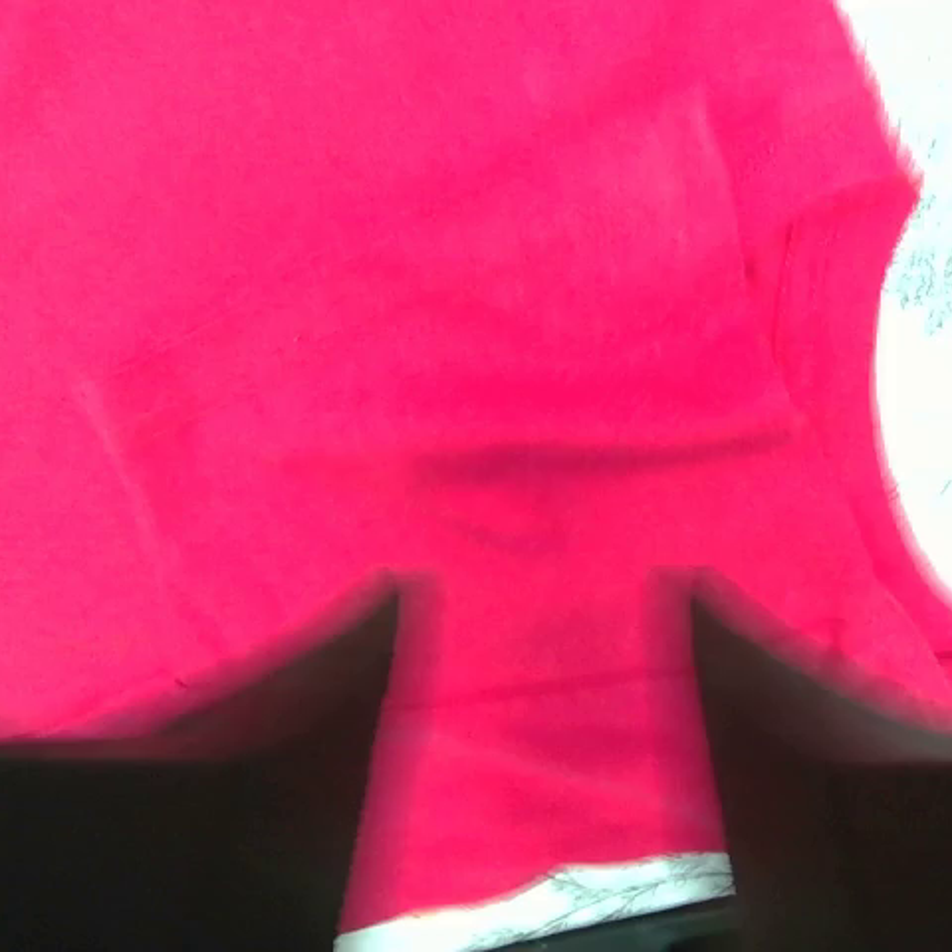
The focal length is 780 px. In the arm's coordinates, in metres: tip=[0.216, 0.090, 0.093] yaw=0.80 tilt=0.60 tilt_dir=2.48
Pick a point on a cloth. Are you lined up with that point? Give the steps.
Cloth: at (482, 298)
Going straight down, the gripper lands at: (566, 474)
Gap right in the picture ≈ -0.023 m
Gap up in the picture ≈ 0.049 m
Picture right, in the arm's axes = (cos(yaw), sin(yaw)) = (cos(0.80), sin(0.80)) = (0.697, 0.717)
Picture up, in the arm's axes = (-sin(yaw), cos(yaw)) = (-0.717, 0.697)
Move = gap right × picture right + gap up × picture up = -0.023 × (0.697, 0.717) + 0.049 × (-0.717, 0.697) = (-0.051, 0.018) m
New position = tip + move = (0.216, 0.090) + (-0.051, 0.018) = (0.165, 0.108) m
Length of the move = √((-0.051)² + 0.018²) = 0.054 m
Lined up (within 0.02 m)? 0.054 ≥ 0.02, so no
